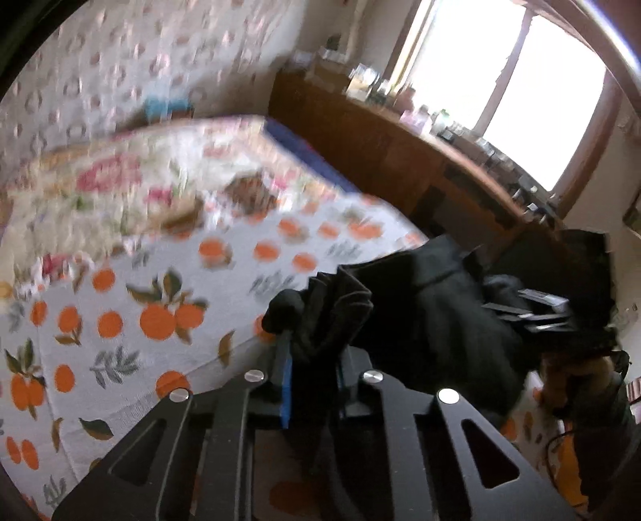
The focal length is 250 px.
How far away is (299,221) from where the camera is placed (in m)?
0.237

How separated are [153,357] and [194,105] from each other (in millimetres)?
1841

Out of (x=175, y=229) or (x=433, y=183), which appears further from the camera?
(x=433, y=183)

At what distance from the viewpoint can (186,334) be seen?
0.138 meters

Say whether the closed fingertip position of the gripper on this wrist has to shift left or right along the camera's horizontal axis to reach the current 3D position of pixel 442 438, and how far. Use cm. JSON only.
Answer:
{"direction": "right", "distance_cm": 3.6}

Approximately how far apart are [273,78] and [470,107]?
4.784 feet

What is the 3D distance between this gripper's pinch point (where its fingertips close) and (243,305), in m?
0.058

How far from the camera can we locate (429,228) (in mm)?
1382

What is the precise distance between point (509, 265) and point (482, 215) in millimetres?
520

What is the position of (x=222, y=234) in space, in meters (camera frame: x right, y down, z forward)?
(-0.078, -0.030, 0.199)

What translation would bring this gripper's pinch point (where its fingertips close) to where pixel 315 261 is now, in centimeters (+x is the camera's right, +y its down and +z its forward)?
(0.1, -4.1, 7.5)

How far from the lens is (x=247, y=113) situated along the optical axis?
5.291 ft

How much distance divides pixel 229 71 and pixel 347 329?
6.339 ft

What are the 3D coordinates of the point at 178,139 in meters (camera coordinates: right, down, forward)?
(-0.554, -0.528, 0.789)

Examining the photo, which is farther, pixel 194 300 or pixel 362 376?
pixel 194 300

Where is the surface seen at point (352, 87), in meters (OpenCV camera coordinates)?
(0.232, -1.117, 1.210)

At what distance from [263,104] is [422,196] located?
1.444 metres

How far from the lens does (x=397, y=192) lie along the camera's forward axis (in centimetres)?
124.3

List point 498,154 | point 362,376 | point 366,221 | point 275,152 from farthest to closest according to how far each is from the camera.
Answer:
point 498,154
point 275,152
point 366,221
point 362,376

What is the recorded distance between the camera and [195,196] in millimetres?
598

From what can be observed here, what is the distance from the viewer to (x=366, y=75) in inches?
47.50

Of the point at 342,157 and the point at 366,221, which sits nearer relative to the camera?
the point at 366,221

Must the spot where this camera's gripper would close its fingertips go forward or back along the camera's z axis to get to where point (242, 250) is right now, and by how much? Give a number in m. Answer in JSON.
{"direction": "forward", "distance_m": 0.063}

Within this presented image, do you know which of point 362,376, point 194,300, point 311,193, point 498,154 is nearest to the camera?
point 362,376

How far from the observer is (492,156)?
3.308 ft

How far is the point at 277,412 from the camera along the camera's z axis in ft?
0.210

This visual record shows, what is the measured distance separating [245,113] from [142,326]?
198.5 cm
